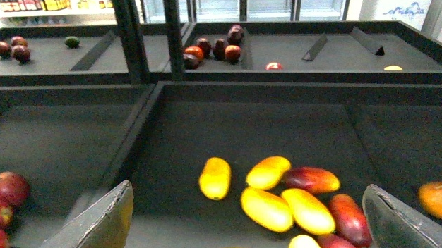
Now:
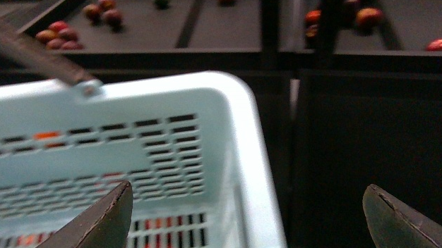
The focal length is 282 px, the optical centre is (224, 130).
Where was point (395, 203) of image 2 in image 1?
on the gripper
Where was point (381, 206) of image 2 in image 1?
on the gripper
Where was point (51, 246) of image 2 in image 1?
on the gripper
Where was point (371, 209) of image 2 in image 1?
on the gripper
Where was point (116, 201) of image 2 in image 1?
on the gripper
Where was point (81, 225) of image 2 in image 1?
on the gripper
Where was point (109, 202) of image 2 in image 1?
on the gripper
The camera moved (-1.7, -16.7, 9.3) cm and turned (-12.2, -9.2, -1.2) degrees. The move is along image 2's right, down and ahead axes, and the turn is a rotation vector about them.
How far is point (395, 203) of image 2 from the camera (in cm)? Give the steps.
Match in image 1: it moves with the camera, so can't triangulate
Depth by eye ≈ 8.6 cm
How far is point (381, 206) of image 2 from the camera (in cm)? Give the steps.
Match in image 1: it moves with the camera, so can't triangulate
Depth by eye ≈ 9.0 cm
